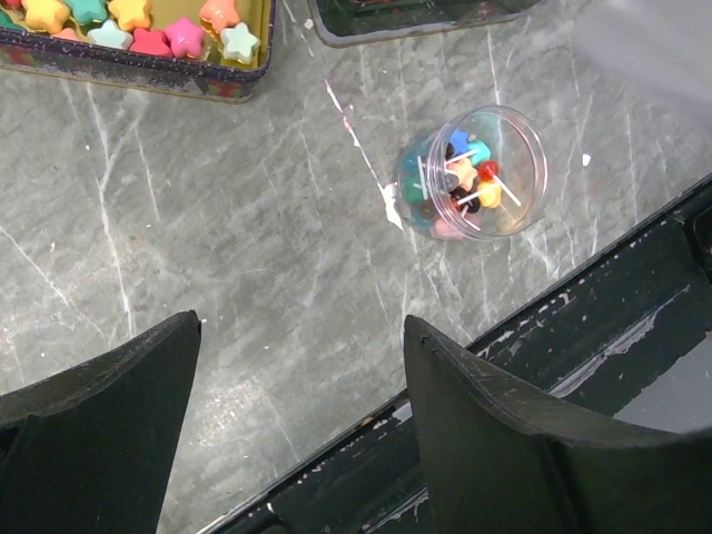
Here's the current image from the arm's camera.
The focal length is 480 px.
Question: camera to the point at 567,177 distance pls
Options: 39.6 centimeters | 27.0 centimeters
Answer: 39.6 centimeters

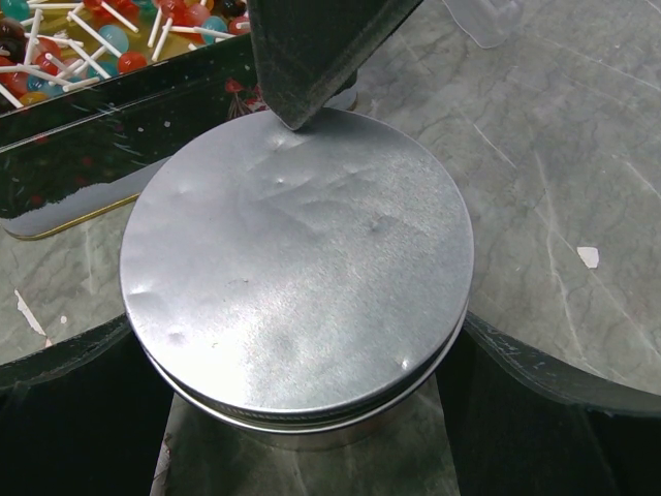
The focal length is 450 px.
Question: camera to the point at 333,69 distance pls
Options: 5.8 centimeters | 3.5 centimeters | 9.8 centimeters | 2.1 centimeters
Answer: 9.8 centimeters

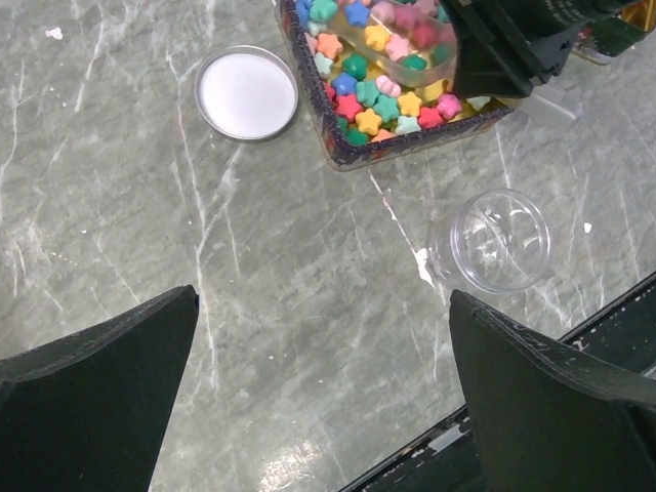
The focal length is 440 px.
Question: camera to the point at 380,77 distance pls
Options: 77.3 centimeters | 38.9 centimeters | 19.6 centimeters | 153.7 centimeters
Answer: 38.9 centimeters

